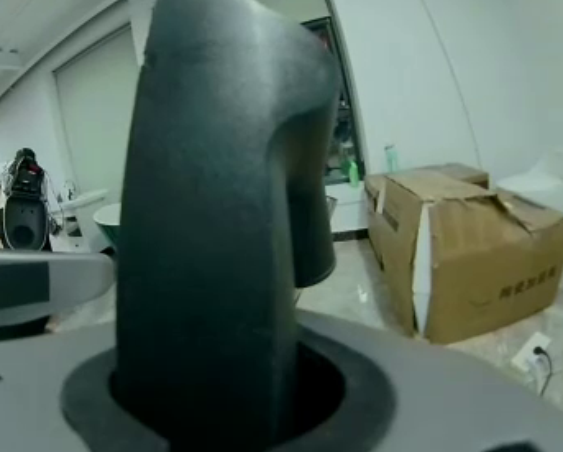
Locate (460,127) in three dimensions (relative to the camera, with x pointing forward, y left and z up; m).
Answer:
(1.656, -1.409, 0.685)

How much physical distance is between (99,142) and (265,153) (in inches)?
123.98

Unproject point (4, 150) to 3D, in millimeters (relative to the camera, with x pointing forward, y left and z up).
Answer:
(2293, 4330, 986)

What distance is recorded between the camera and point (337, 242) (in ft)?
7.08

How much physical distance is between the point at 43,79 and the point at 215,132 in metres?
3.86

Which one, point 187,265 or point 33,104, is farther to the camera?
point 33,104

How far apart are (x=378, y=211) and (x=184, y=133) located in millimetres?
1413

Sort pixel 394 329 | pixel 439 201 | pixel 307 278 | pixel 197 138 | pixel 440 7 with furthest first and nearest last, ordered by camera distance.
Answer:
pixel 440 7 > pixel 394 329 > pixel 439 201 > pixel 307 278 > pixel 197 138

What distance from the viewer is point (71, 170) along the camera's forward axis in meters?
2.41

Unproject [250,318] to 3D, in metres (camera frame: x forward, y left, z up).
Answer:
(0.061, 0.007, -0.023)

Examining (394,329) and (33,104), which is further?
(33,104)

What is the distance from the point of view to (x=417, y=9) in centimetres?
137.4

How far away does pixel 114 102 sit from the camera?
2050 mm

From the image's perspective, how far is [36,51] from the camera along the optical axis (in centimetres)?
155.8

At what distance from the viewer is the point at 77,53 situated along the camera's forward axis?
1.85m

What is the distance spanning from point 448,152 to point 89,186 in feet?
12.36

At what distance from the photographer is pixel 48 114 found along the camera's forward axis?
2.02 meters

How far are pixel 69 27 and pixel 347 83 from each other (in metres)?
2.91

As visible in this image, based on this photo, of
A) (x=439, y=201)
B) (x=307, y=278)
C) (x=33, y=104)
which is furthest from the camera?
(x=33, y=104)

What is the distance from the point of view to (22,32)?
125.9 centimetres

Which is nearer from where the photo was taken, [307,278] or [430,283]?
[307,278]

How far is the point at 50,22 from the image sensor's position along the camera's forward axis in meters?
1.36

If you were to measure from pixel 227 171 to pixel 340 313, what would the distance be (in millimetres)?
1450
